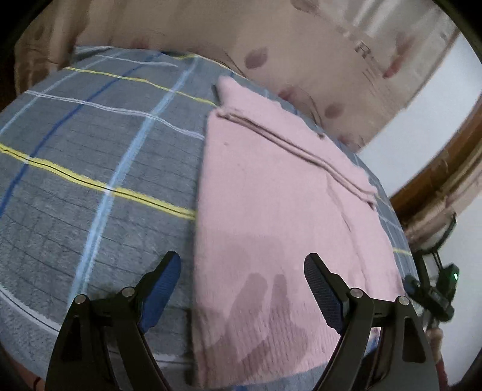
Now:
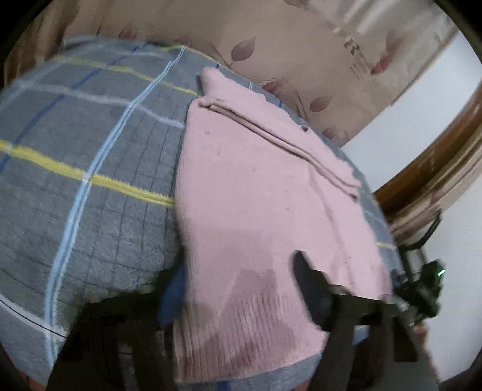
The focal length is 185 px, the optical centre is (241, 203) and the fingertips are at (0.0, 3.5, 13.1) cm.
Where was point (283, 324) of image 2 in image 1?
[297, 328]
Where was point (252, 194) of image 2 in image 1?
[272, 204]
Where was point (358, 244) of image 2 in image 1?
[374, 251]
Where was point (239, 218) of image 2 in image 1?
[260, 229]
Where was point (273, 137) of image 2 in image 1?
[291, 146]
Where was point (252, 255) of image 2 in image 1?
[269, 263]
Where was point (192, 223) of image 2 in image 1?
[211, 234]
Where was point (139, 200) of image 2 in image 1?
[162, 213]
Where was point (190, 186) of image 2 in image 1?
[210, 198]
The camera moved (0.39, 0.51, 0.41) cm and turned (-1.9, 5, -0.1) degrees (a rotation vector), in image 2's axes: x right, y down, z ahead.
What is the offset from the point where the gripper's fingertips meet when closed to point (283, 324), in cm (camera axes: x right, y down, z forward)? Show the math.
Same point in image 1: (297, 328)
Lens distortion: too large to triangulate
Depth ≈ 11.6 cm
Right of the camera ≈ 3.2 cm
Down from the camera ≈ 9.2 cm
Offset = (right, down, depth) - fingertips = (3.2, 9.2, 11.6) - (0.0, 3.5, 13.1) = (3.2, 5.7, -1.5) cm
Would the fingertips close on that exact spot? no
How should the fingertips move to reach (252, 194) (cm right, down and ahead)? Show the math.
Same point in image 1: (272, 204)
Lens distortion: small
Corrected for the turn = (272, 204) rotated by (1.9, -5, 0.1) degrees = (256, 198)
Shift in x = 256 - 252 = 4 px, too small to triangulate
Depth ≈ 18.9 cm
Right of the camera = (x - centre x) × depth / focal length = (252 - 241) × 18.9 / 185 = 1.1 cm
Down from the camera = (y - centre y) × depth / focal length = (194 - 203) × 18.9 / 185 = -0.9 cm
Offset = (right, down, depth) - fingertips = (1.1, -0.9, 18.9) - (0.0, 3.5, 13.1) = (1.1, -4.4, 5.8) cm
Would the fingertips close on that exact spot? no
